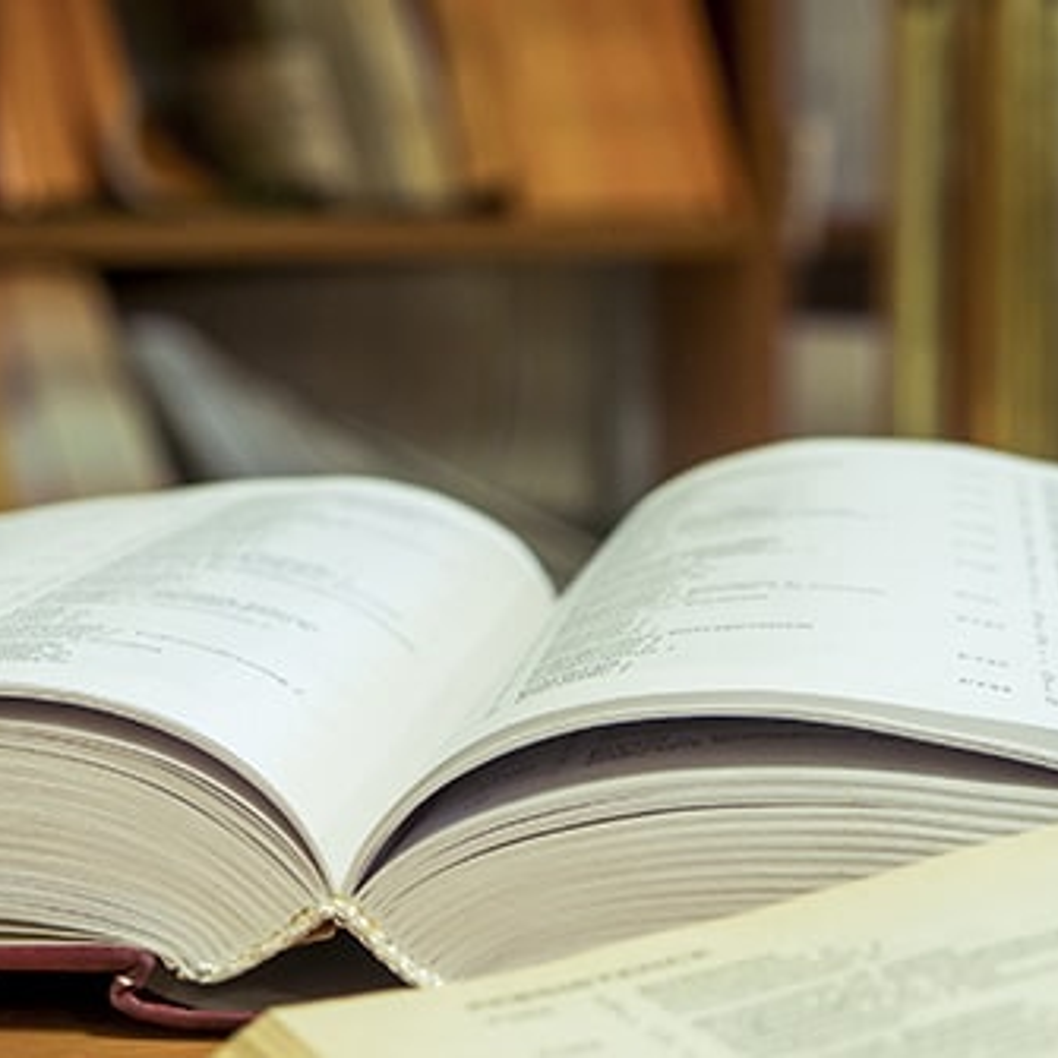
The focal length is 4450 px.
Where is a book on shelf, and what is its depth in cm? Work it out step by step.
Position in the image: (52, 396)
Opposite edges: (17, 266), (77, 497)
Size in the image = sqrt((77 - 17)^2 + (497 - 266)^2) = 239 px
Actual size ≈ 16.5 cm
Depth = focal length * actual size / size in the image = 4450 * 16.5 / 239 = 307.2 cm
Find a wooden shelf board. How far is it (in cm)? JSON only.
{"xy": [225, 235], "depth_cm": 309.7}
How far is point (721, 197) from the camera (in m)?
3.28
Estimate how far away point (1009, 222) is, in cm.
298.3
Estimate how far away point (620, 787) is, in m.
1.70
